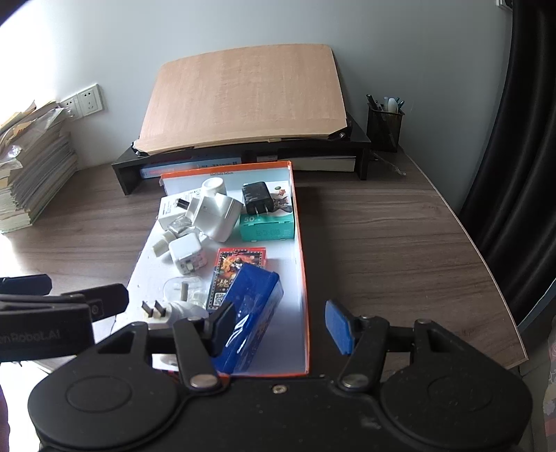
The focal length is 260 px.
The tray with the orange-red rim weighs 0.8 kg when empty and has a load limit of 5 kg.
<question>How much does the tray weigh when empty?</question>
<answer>0.8 kg</answer>
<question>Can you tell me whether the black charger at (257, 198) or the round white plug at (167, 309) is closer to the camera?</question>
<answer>the round white plug</answer>
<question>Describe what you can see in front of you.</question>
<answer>A dark wood-look table holds a white tray with an orange-red rim, filled with white plugs or adapters, a black adapter and a few small boxes. Behind it, a brown board leans on a low black stand, with a dark pen holder to its right and a pile of papers to the left. A dark curtain hangs at the right, and your black gripper with blue pads is in the foreground.</answer>
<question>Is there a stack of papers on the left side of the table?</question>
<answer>Yes, there is.</answer>
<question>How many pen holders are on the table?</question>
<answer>There is one pen holder.</answer>
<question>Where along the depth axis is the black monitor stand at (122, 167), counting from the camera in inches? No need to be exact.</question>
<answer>17 inches</answer>
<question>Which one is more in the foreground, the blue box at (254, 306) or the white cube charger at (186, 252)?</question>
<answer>the blue box</answer>
